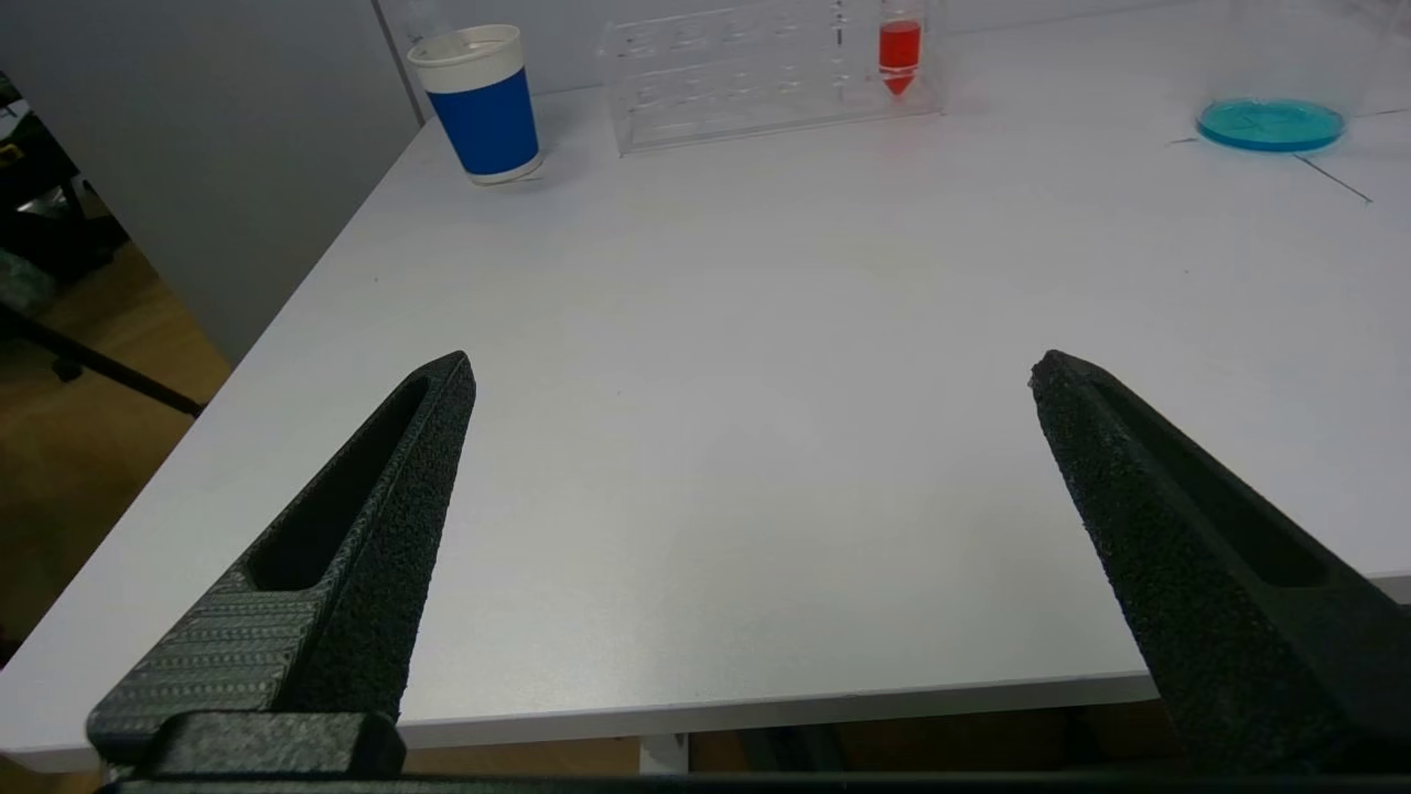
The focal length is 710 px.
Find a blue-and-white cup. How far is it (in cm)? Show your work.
Pixel: (472, 67)
Endpoints: (437, 114), (529, 97)
Apparent size = √((529 - 437)² + (114 - 97)²) = 94 px
Physical size ≈ 6.5 cm
Distance = focal length × physical size / apparent size = 710 × 6.5 / 94 = 49.1 cm
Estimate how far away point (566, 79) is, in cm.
68.3
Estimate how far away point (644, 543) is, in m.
0.263
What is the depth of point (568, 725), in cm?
22.2
